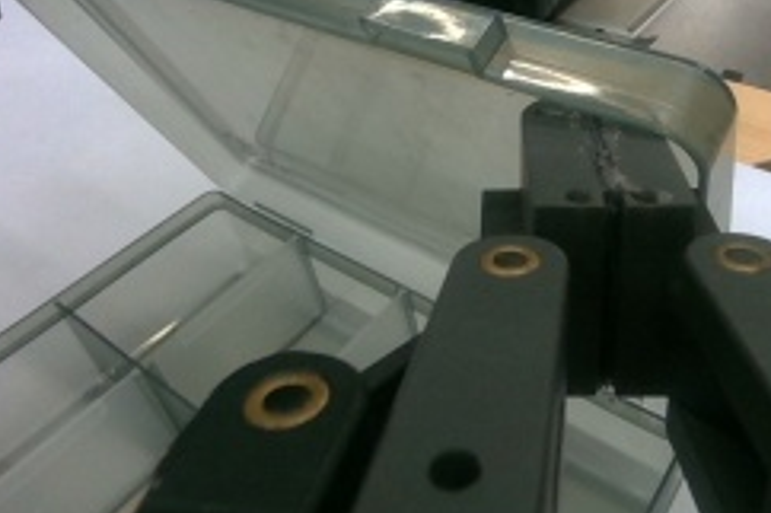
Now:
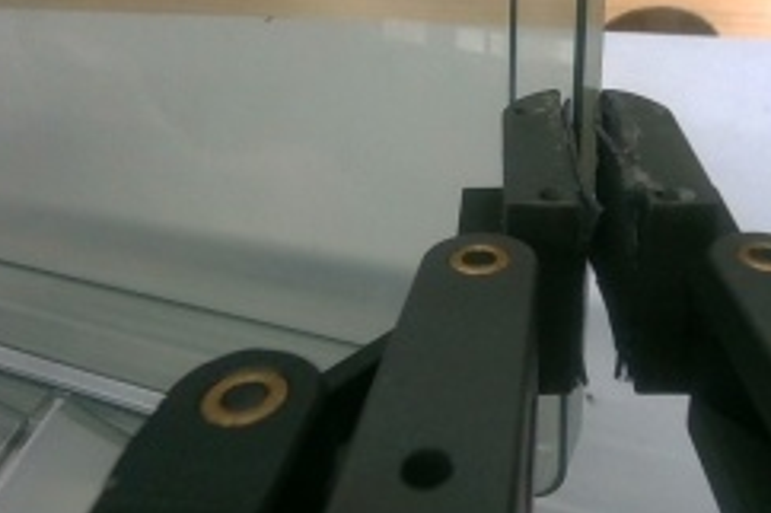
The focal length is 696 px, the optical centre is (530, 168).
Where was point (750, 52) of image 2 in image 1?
out of view
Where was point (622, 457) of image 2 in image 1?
hidden
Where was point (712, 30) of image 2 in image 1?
out of view
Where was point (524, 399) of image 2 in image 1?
on the gripper
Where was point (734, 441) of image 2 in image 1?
on the gripper
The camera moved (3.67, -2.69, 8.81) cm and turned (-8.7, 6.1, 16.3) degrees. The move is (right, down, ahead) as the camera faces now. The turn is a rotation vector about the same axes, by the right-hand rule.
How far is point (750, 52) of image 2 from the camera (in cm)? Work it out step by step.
Match in image 1: out of view, so can't triangulate
Estimated depth ≈ 22.8 cm
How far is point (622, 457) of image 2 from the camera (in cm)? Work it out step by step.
Match in image 1: hidden, so can't triangulate
Estimated depth ≈ 15.3 cm
